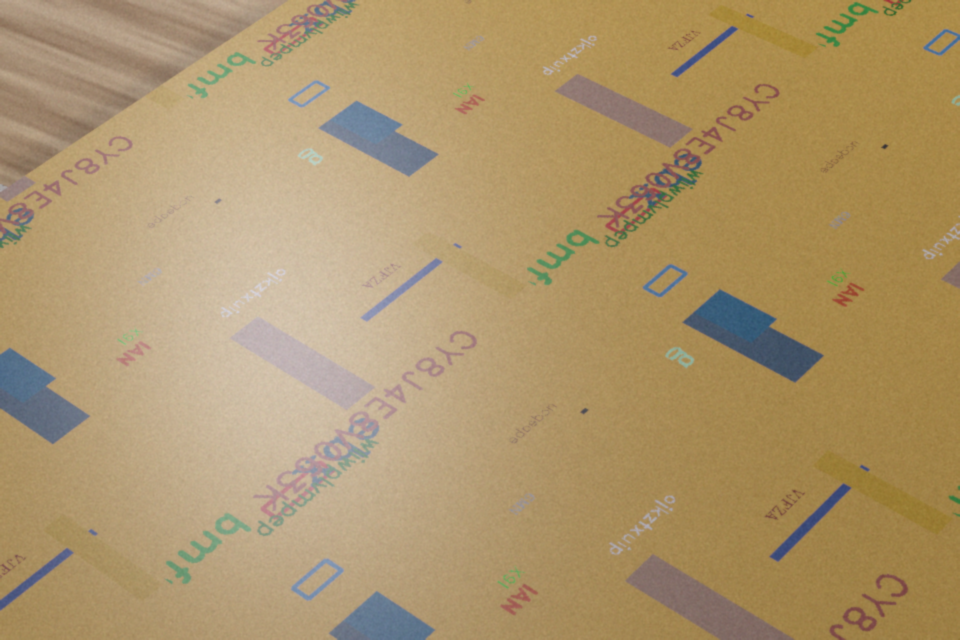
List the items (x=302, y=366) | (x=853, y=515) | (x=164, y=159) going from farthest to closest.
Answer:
(x=164, y=159) > (x=302, y=366) > (x=853, y=515)

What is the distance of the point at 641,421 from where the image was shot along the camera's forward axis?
0.39 meters

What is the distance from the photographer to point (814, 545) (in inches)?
14.34

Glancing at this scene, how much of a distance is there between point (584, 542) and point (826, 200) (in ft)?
0.30

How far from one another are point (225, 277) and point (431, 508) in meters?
0.07

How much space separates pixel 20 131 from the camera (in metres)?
0.54

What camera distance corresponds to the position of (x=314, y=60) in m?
0.46

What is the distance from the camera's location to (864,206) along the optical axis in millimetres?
422

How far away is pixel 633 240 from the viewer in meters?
0.42

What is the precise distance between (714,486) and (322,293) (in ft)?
0.27

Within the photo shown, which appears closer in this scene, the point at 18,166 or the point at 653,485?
the point at 653,485

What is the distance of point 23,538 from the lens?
374mm

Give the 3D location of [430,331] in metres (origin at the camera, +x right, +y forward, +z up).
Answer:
(-0.009, 0.404, -0.002)

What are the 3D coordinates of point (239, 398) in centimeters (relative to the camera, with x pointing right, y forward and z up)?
(-4.1, 39.5, -1.3)

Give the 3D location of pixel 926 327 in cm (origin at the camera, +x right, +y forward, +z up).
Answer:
(7.6, 39.8, -0.1)

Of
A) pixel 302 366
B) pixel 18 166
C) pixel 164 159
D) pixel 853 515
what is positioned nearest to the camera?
pixel 853 515

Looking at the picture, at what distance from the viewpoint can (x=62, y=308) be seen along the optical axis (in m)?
0.41

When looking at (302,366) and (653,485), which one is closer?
(653,485)

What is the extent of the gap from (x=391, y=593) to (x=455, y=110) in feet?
0.40

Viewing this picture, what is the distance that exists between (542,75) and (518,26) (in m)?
0.02

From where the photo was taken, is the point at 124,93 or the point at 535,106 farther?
the point at 124,93

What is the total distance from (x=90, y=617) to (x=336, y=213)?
0.10 m

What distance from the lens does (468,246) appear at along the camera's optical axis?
42.0 cm
